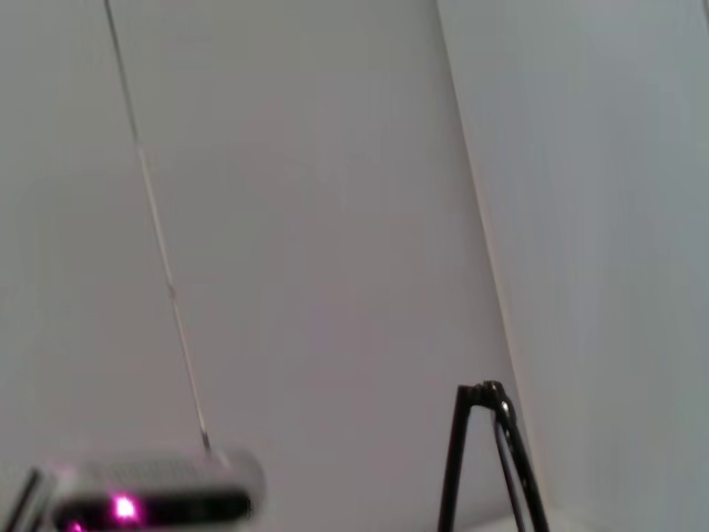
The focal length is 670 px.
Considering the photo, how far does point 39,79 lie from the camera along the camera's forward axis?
2.125 ft

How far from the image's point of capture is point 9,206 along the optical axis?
25.13 inches

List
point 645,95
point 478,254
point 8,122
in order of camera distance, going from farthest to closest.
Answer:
point 478,254, point 8,122, point 645,95

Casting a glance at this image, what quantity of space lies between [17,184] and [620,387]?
0.592 m

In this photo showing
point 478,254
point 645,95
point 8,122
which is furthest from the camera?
point 478,254

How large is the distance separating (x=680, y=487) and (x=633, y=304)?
0.158m

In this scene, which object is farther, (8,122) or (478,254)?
(478,254)

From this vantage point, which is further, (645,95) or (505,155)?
(505,155)

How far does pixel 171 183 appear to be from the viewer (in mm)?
676

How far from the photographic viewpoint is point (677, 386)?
1.797 feet

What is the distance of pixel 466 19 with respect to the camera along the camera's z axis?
71.4 centimetres

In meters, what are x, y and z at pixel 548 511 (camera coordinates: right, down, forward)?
(0.209, 0.273, 0.757)

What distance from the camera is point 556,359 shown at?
696 millimetres

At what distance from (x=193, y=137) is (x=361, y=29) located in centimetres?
22.0

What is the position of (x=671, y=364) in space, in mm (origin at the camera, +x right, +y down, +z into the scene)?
(251, 78, 548)

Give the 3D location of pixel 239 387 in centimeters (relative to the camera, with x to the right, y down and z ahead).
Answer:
(-12.6, 12.3, 69.4)

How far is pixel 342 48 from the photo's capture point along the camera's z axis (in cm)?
72.8

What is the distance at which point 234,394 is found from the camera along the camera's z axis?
2.272 ft

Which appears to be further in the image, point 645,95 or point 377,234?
point 377,234

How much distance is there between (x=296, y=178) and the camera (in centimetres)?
70.9

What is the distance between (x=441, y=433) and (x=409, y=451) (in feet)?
0.136

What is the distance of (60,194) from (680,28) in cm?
55.1

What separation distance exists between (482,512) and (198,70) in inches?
22.52
